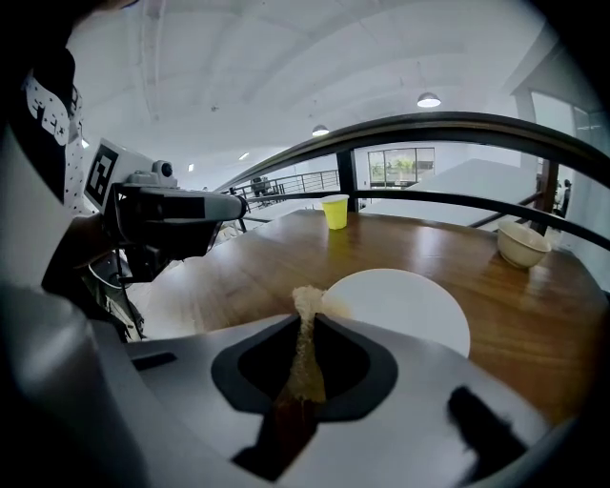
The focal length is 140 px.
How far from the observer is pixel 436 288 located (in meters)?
0.13

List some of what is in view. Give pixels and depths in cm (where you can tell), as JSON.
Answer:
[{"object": "thin tan sponge", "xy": [307, 302], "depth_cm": 12.0}, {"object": "white plate", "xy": [405, 306], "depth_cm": 12.7}, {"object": "bowl", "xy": [521, 246]}]

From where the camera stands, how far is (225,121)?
9.597 feet

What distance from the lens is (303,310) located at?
11.3 centimetres

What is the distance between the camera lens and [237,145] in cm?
363.3

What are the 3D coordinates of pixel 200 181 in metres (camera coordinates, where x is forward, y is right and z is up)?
(3.787, -3.521, 2.015)

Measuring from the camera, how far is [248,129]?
137.04 inches

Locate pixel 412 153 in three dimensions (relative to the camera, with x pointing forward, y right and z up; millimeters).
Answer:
(3750, 3470, 3028)

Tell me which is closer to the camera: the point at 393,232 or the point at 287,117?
the point at 393,232

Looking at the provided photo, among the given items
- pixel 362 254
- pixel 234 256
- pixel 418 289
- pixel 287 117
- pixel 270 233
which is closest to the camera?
pixel 418 289

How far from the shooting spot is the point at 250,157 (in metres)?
4.14

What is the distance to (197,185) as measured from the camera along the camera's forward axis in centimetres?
380.0

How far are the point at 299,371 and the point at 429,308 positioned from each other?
139mm

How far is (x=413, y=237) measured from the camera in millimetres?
257

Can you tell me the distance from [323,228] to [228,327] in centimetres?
31.7

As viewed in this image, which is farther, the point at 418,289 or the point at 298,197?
the point at 298,197

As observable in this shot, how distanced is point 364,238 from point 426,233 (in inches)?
5.59

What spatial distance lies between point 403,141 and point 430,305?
44.6 cm
